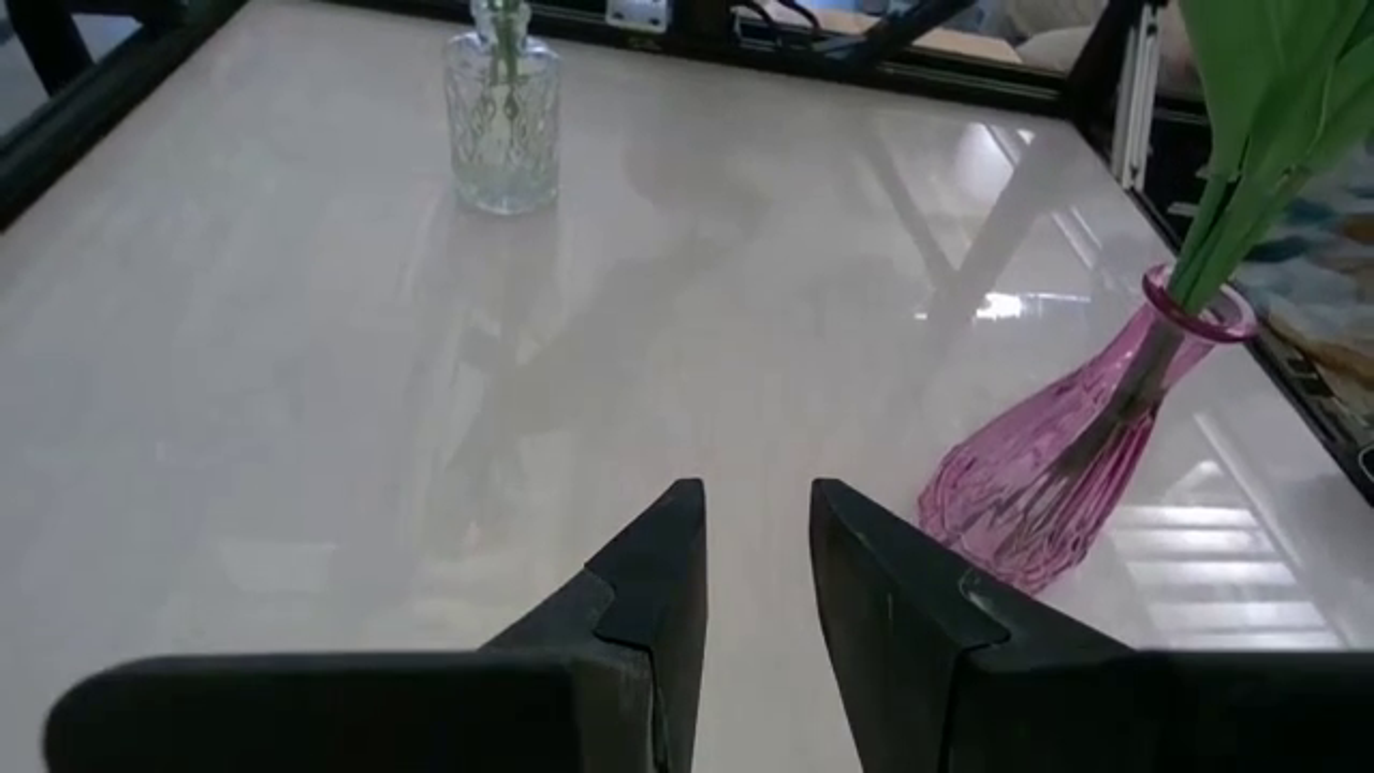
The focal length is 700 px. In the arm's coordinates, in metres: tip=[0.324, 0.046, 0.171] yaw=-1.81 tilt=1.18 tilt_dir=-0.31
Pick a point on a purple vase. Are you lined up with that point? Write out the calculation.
Purple vase: at (1027, 484)
Spot straight below the gripper: below the picture
Offset right in the picture ≈ 0.136 m
Offset up in the picture ≈ 0.107 m
Picture right, in the arm's axes = (cos(yaw), sin(yaw)) = (cos(-1.81), sin(-1.81)) = (-0.237, -0.972)
Picture up, in the arm's axes = (-sin(yaw), cos(yaw)) = (0.972, -0.237)
Move = offset right · picture right + offset up · picture up = 0.136 · (-0.237, -0.972) + 0.107 · (0.972, -0.237) = (0.072, -0.158) m
Target = tip + move = (0.324, 0.046) + (0.072, -0.158) = (0.396, -0.112) m
Distance to move = √(0.072² + (-0.158)²) = 0.174 m
Lined up (within 0.02 m)? 0.174 ≥ 0.02, so no
